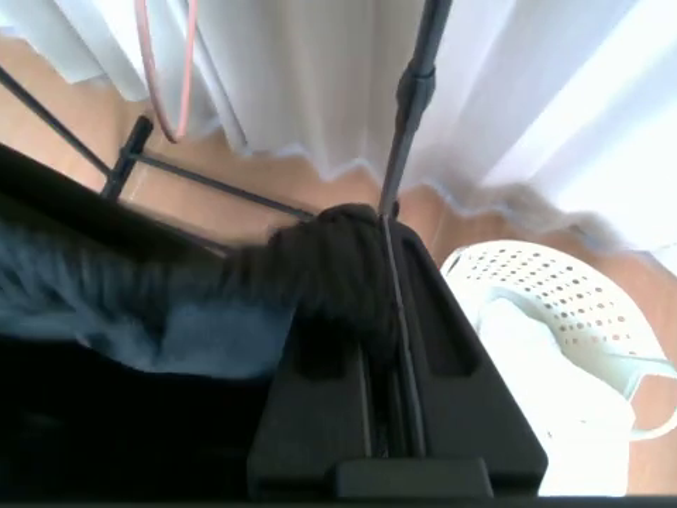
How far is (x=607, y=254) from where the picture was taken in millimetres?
1248

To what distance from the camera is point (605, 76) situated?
0.66 m

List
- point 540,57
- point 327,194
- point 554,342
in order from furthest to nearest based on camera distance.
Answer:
point 327,194
point 554,342
point 540,57

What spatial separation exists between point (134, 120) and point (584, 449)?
4.542 ft

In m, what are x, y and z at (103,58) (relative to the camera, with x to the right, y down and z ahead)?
(-0.590, -0.492, 1.139)

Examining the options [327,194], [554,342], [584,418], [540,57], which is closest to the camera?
[540,57]

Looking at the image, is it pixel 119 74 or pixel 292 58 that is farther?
pixel 119 74

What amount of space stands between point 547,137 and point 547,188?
20.9cm

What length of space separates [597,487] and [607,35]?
704mm

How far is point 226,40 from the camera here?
865 mm

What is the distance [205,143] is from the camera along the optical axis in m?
1.34

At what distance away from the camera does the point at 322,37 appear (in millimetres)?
788

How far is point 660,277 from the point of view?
1238mm

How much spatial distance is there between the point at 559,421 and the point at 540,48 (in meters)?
0.61

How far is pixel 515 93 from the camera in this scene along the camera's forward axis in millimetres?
771

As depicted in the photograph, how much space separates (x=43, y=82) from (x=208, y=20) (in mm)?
901

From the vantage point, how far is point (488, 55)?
77.1 centimetres

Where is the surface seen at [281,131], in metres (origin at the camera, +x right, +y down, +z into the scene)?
(-0.150, -0.324, 1.216)

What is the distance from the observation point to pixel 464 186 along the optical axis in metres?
1.14

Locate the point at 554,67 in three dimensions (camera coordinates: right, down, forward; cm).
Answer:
(31.6, -27.2, 66.6)

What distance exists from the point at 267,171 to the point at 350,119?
352mm

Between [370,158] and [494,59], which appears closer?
[494,59]

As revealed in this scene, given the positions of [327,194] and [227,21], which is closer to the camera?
[227,21]
